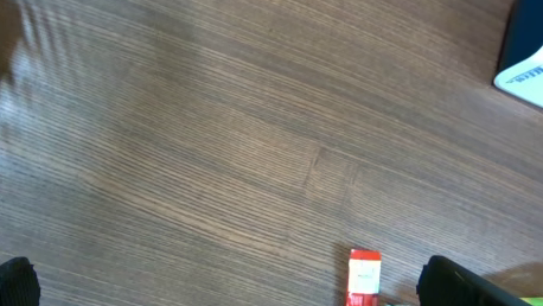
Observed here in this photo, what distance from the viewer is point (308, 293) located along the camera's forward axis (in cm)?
30.8

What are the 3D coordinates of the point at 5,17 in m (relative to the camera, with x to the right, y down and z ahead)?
(-0.200, -0.102, 0.265)

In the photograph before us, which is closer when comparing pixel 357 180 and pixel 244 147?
pixel 244 147

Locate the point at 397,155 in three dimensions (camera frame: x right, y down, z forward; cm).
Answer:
(10.7, 0.2, 34.3)

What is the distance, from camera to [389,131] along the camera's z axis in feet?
1.128

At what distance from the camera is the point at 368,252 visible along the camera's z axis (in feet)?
1.061

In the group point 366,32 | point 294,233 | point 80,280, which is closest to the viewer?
point 80,280

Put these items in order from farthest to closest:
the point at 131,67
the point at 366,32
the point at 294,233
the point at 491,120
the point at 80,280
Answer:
the point at 491,120
the point at 366,32
the point at 294,233
the point at 131,67
the point at 80,280

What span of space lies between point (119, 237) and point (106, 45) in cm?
14.6

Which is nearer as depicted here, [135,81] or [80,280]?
[80,280]

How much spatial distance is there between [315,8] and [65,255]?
28.1 centimetres

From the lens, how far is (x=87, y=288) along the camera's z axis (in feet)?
0.863

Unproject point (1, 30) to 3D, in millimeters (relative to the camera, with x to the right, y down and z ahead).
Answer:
(-201, -92, 264)

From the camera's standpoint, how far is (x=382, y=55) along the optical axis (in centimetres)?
35.0

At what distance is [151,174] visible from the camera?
0.284 metres

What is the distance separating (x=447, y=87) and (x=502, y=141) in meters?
0.072

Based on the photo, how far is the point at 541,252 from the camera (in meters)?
0.373

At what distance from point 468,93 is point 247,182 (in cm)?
22.5

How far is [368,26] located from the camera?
34.9 cm

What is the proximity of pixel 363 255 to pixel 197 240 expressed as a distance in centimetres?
13.5

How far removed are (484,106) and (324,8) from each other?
6.86 inches

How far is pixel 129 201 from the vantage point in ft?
0.911

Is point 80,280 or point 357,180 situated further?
point 357,180
